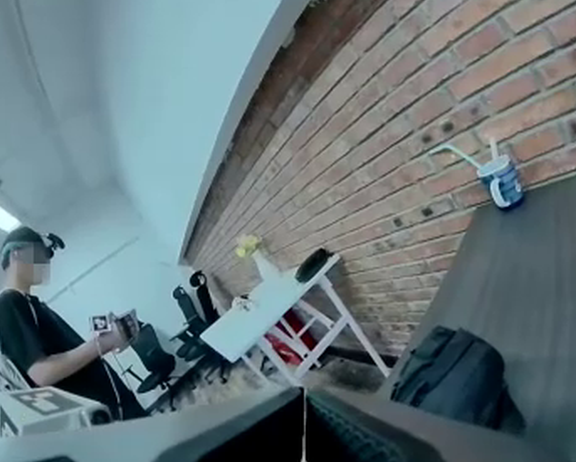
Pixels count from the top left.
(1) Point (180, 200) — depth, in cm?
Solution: Maybe 187.2 cm.
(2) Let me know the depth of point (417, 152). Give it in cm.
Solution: The depth is 62.1 cm.
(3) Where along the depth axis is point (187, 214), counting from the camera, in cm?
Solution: Point (187, 214) sits about 192.5 cm away.
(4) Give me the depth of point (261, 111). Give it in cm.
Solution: Close to 96.6 cm.
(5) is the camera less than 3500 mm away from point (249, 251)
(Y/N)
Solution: Y
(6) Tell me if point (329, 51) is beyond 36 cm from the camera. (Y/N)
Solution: Y
